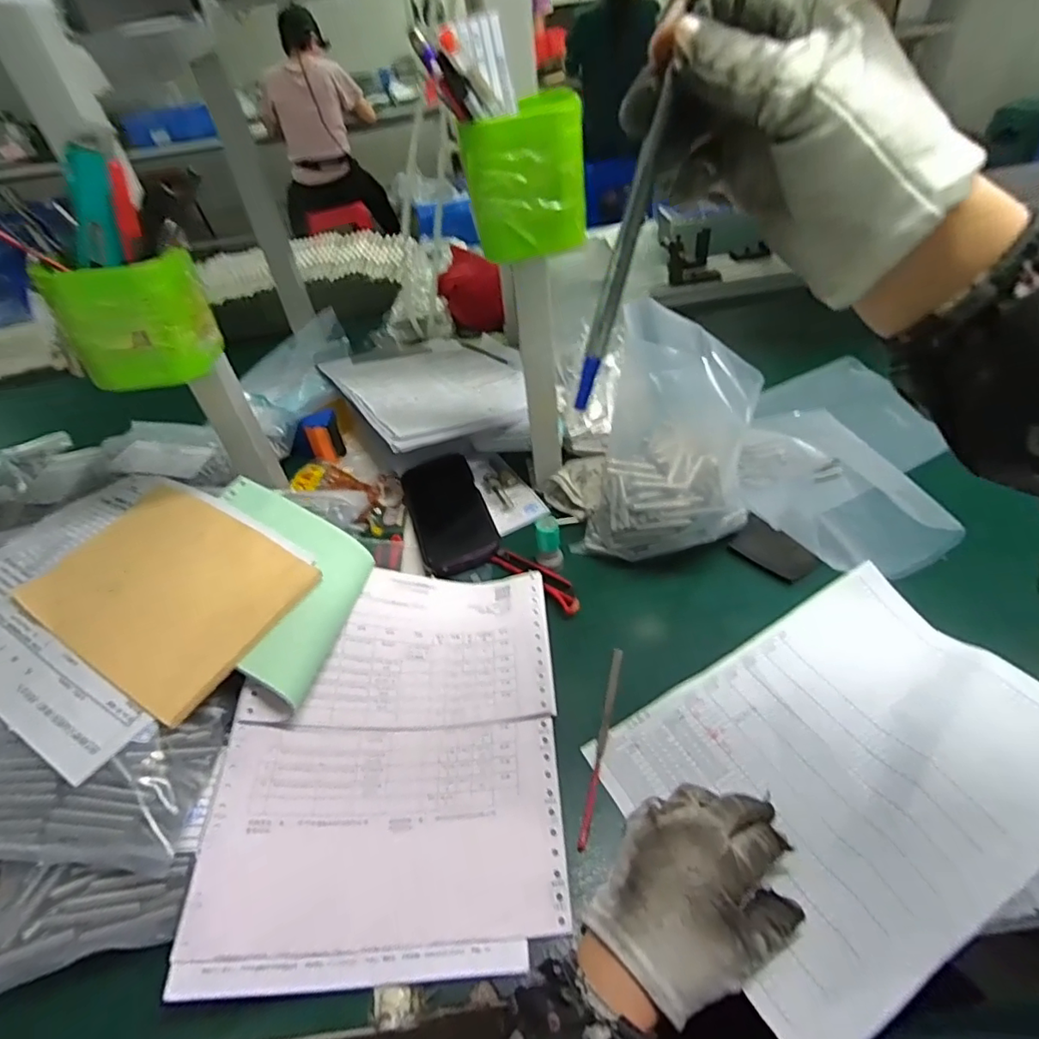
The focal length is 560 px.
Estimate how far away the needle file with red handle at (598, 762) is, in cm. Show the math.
Edges: (619, 649), (581, 853)
Actual size ≈ 15.6 cm
Apparent size = √((619 − 581)² + (853 − 649)²) = 208 px
Depth = focal length × actual size ÷ apparent size = 560 × 15.6 ÷ 208 = 42.0 cm
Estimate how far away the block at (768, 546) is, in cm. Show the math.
Edges: (739, 531), (811, 573)
Actual size ≈ 7.7 cm
Apparent size = √((811 − 739)² + (573 − 531)²) = 83 px
Depth = focal length × actual size ÷ apparent size = 560 × 7.7 ÷ 83 = 52.0 cm
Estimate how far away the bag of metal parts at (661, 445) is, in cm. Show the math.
Edges: (674, 312), (630, 562)
Actual size ≈ 22.0 cm
Apparent size = √((674 − 630)² + (562 − 312)²) = 254 px
Depth = focal length × actual size ÷ apparent size = 560 × 22.0 ÷ 254 = 48.5 cm
